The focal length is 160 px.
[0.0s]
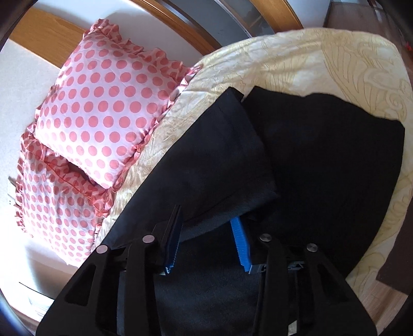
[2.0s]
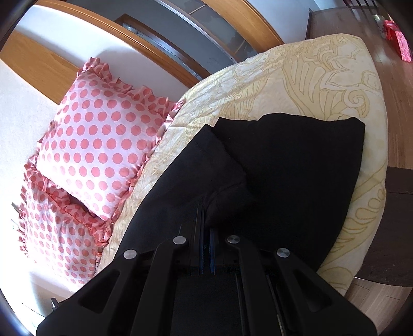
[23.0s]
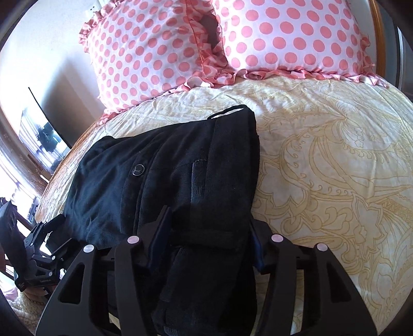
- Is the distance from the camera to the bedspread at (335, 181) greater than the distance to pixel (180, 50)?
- No.
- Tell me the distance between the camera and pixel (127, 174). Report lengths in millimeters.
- 161 mm.
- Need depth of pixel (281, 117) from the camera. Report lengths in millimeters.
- 190 mm.
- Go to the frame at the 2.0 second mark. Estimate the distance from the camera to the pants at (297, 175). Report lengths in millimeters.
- 94 mm.
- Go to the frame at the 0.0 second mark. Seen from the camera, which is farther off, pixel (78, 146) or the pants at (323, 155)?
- Pixel (78, 146).
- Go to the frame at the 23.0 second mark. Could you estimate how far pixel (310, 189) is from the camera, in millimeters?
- 117 mm.
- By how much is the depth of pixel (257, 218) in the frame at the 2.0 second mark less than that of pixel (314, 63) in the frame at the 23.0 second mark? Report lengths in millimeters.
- 122 mm.
